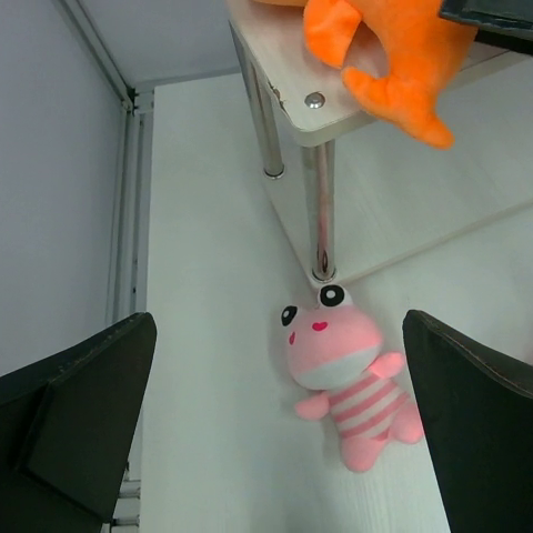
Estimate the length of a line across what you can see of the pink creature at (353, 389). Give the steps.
Real span ≈ 16.5 cm
Endpoints: (308, 310), (385, 445)
Span in the image = √((385 - 308)² + (445 - 310)²) = 155 px
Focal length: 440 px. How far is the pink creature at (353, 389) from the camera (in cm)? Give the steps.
Depth = focal length · real span / span in the image = 440 · 16.5 / 155 = 46.8 cm
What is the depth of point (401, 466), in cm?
48.5
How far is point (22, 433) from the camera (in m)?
0.07
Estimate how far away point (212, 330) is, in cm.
57.4
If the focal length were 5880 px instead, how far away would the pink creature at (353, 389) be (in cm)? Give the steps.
Depth = focal length · real span / span in the image = 5880 · 16.5 / 155 = 625.9 cm
